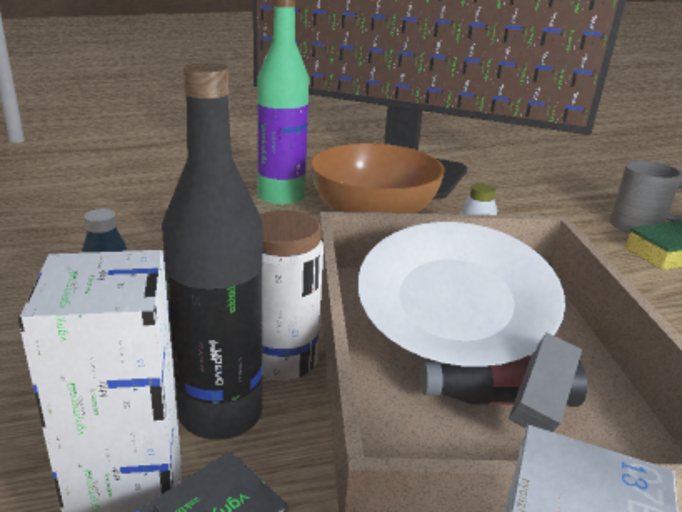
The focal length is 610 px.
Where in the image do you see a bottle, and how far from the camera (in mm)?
(214, 271), 433 mm

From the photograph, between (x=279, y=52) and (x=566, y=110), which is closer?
(x=279, y=52)

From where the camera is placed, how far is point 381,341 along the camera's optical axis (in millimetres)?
647

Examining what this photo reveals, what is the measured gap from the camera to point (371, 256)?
645 mm

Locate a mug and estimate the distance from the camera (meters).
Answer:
(651,195), 0.892 meters

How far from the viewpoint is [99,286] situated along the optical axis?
1.130 ft

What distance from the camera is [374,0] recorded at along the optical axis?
97.7 centimetres

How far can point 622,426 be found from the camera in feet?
1.854

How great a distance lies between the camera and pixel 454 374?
0.553m

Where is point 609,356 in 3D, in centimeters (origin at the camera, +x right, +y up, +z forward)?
(26.8, -10.1, 65.5)

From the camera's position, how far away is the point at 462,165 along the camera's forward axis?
43.71 inches

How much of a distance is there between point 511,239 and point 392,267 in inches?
5.02

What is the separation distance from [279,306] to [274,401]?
92 mm

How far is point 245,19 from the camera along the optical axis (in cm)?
271.7

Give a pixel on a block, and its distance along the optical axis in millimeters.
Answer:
(546, 384), 510 millimeters

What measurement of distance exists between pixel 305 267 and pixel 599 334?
344mm

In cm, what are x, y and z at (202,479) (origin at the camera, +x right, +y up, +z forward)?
(-8.8, -14.2, 38.4)

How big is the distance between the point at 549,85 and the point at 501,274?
416mm
